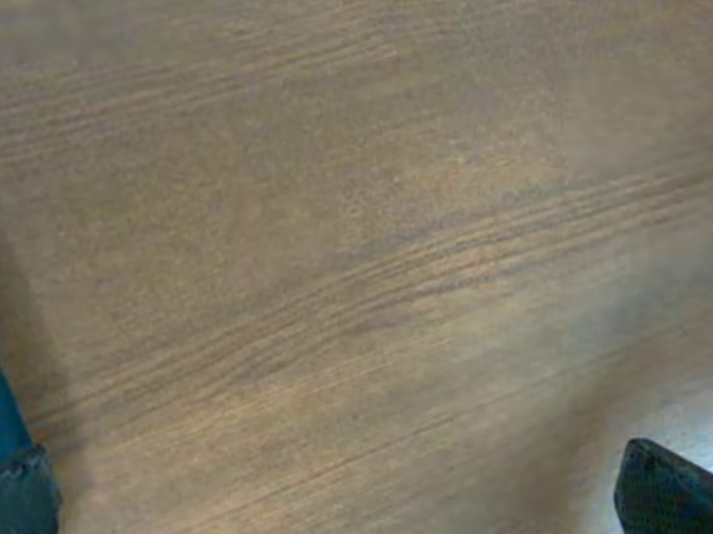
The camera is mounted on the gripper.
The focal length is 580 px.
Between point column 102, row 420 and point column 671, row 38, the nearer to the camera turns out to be point column 102, row 420.
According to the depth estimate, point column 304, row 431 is 32.4 centimeters from the camera.
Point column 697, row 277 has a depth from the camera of 38.7 centimeters.
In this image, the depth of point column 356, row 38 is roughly 38.9 centimeters.
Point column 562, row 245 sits 37.7 centimeters from the camera.
